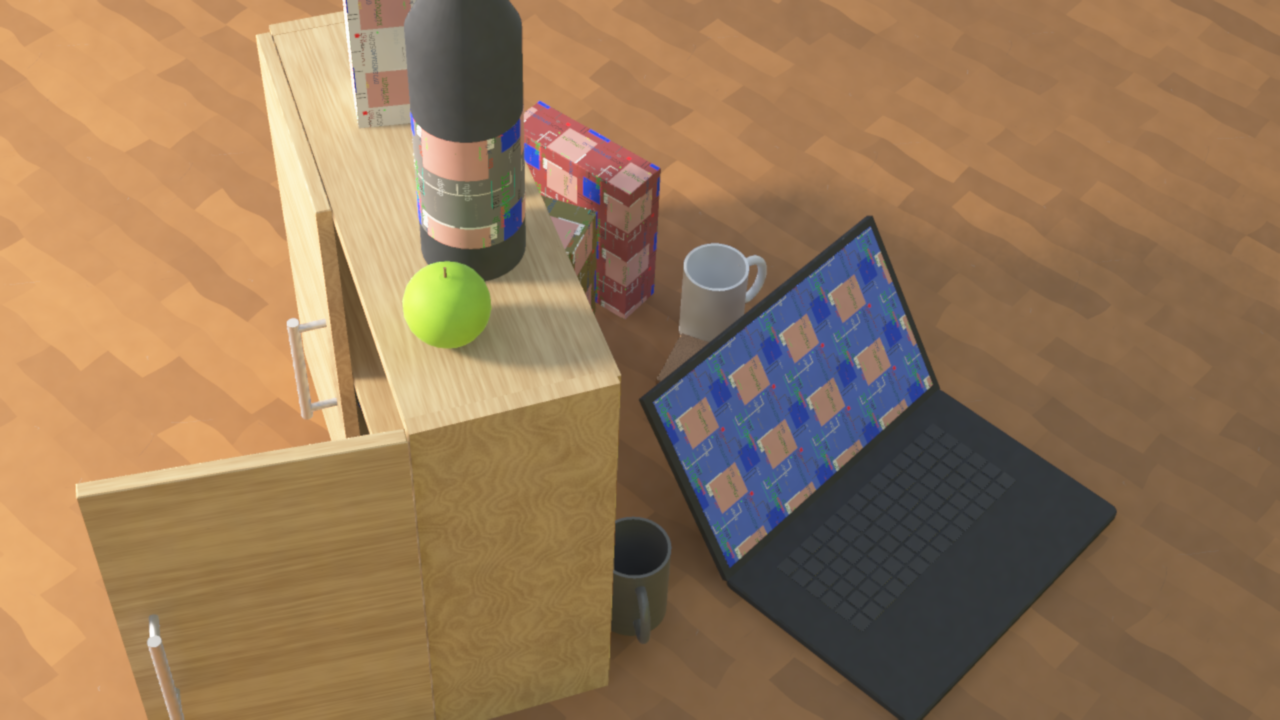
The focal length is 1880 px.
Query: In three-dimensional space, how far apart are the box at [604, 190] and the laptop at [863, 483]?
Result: Around 0.4 metres, point to point.
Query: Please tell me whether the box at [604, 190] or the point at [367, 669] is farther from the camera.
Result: I think the box at [604, 190].
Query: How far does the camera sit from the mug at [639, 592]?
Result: 1.8 metres from the camera.
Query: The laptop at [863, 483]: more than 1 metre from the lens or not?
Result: Yes.
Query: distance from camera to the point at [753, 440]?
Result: Looks like 1.9 metres.
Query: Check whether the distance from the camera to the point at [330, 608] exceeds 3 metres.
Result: No.
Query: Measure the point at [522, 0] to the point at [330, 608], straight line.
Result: The distance is about 1.2 metres.
